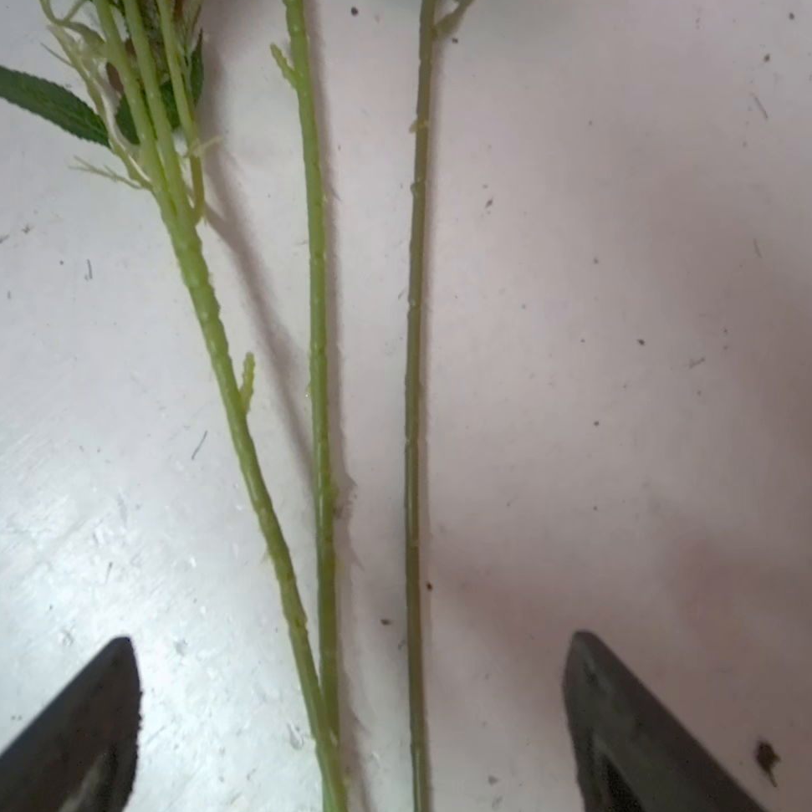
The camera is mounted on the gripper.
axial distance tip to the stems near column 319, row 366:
3 in
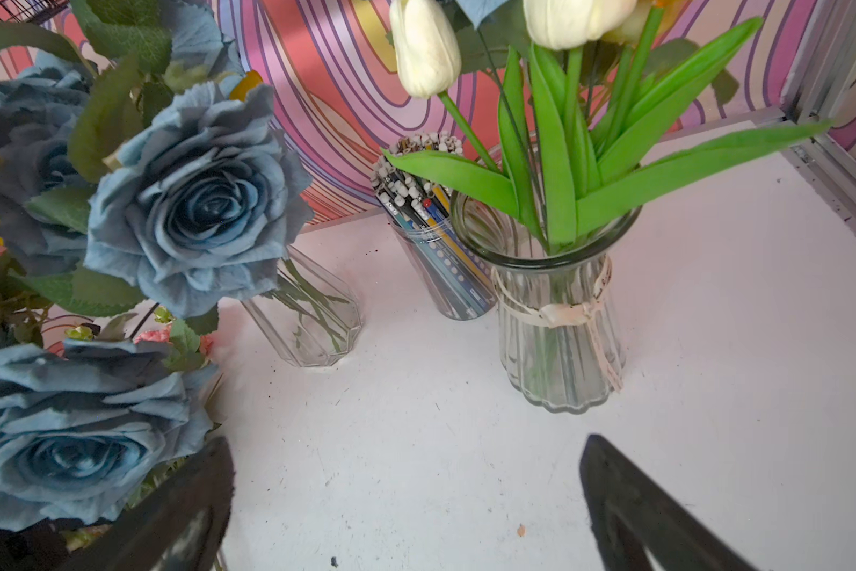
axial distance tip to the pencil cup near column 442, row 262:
10 in
